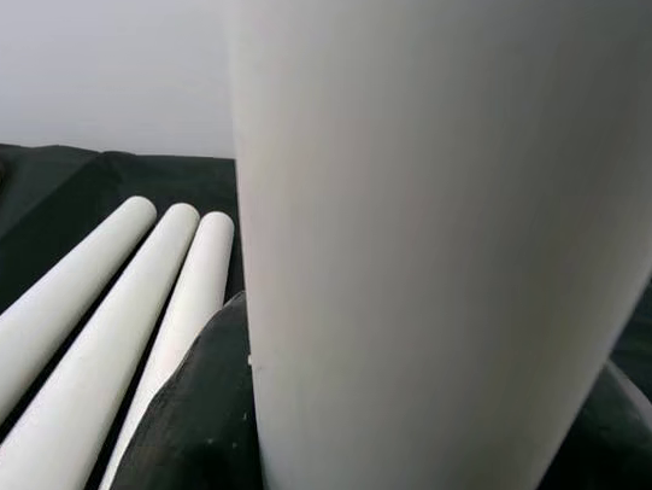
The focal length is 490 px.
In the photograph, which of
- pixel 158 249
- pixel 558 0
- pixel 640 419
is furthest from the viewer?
pixel 158 249

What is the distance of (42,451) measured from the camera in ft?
0.490

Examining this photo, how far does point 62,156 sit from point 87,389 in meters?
0.331

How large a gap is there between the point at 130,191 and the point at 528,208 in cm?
39.9

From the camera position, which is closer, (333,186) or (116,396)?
(333,186)

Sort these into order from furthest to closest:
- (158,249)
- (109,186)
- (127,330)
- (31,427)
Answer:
1. (109,186)
2. (158,249)
3. (127,330)
4. (31,427)

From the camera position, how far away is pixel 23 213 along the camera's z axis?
1.103 ft

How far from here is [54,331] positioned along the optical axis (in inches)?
8.27

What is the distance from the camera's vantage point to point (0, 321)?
0.204 m

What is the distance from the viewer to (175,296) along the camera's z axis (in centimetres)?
25.2

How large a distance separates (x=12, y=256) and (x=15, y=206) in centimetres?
8.0

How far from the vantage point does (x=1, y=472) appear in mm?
141

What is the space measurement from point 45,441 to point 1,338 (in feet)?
0.206

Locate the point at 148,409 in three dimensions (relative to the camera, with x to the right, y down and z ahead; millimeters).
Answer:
(-23, 21, 61)

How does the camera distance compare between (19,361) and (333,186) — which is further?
(19,361)

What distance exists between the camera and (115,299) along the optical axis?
236 millimetres

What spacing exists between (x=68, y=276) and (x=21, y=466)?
122 mm

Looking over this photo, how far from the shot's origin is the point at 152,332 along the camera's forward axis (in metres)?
0.235

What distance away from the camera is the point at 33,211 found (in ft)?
1.107

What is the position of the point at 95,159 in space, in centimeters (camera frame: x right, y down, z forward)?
(-20.9, -7.7, 43.9)

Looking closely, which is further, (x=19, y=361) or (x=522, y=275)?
(x=19, y=361)

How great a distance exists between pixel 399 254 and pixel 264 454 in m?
0.032

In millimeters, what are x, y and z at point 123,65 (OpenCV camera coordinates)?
(-190, -168, 453)
